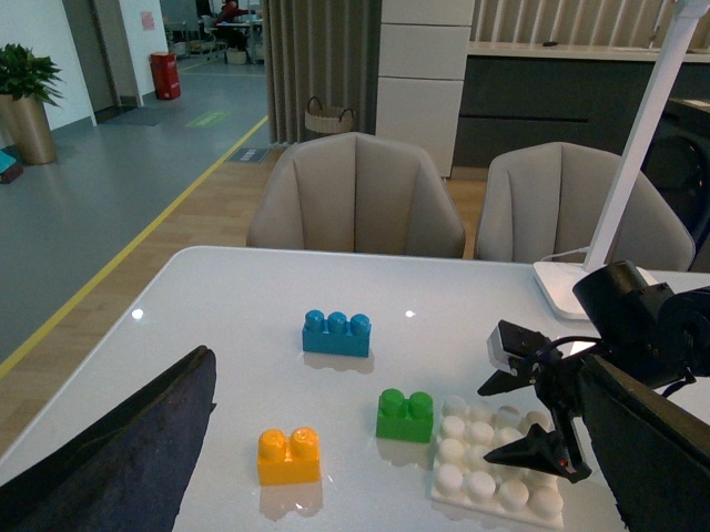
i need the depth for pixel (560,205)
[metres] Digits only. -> 0.988
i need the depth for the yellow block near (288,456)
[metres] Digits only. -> 0.438
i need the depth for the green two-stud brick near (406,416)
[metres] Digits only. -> 0.487
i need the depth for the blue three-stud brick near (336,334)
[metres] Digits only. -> 0.609
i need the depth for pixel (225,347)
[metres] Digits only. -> 0.647
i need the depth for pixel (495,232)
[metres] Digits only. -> 0.946
